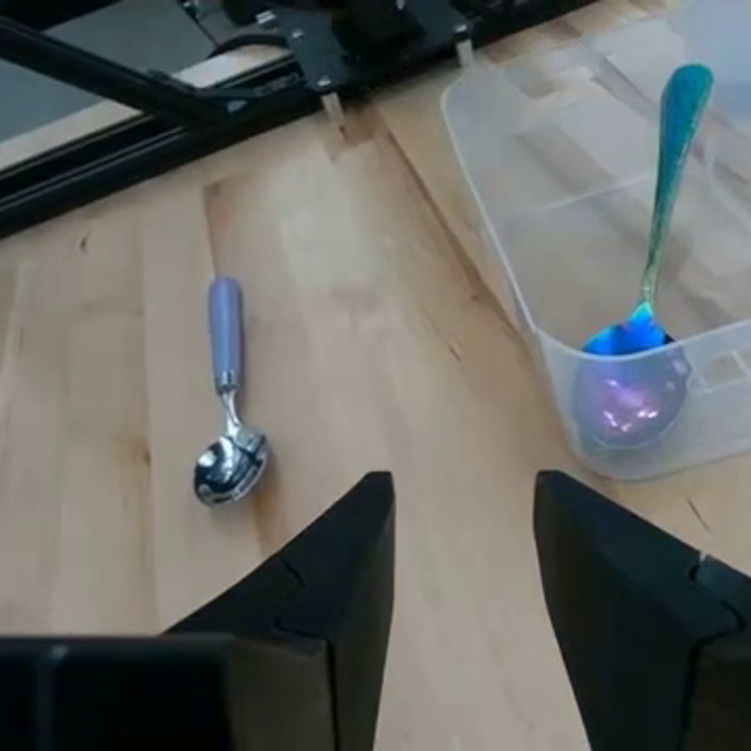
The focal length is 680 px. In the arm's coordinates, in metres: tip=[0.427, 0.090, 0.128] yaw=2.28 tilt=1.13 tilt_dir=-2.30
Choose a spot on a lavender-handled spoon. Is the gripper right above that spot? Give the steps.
Lavender-handled spoon: at (230, 397)
Going straight down, the gripper lands at: (560, 735)
Gap right in the picture ≈ -0.135 m
Gap up in the picture ≈ 0.156 m
Picture right, in the arm's axes = (cos(yaw), sin(yaw)) = (cos(2.28), sin(2.28)) = (-0.651, 0.759)
Picture up, in the arm's axes = (-sin(yaw), cos(yaw)) = (-0.759, -0.651)
Move = gap right × picture right + gap up × picture up = -0.135 × (-0.651, 0.759) + 0.156 × (-0.759, -0.651) = (-0.031, -0.204) m
Goal = tip + move = (0.427, 0.090) + (-0.031, -0.204) = (0.396, -0.114) m
Distance to move = √((-0.031)² + (-0.204)²) = 0.206 m
Lined up (within 0.02 m)? 0.206 ≥ 0.02, so no
